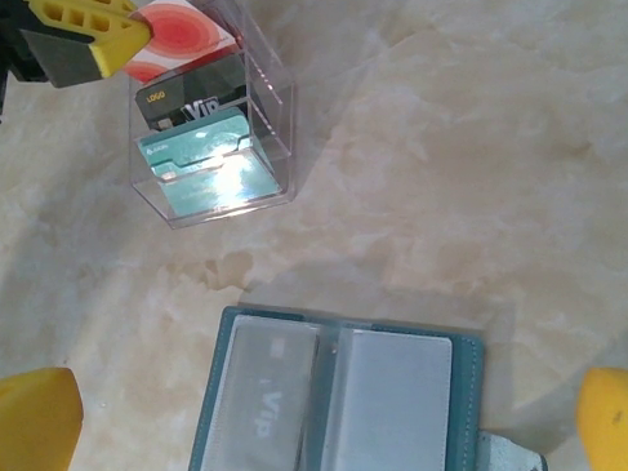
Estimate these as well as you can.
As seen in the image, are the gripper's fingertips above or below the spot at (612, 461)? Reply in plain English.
In the image, the gripper's fingertips are above the spot at (612, 461).

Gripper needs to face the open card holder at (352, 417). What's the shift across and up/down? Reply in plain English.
0.5 inches to the right and 5.3 inches down should do it.

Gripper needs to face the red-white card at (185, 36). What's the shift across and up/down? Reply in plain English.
3.5 inches to the left and 1.1 inches up should do it.

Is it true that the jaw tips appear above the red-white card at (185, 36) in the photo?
No.

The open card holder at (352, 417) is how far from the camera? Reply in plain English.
I'd say 10.0 inches.

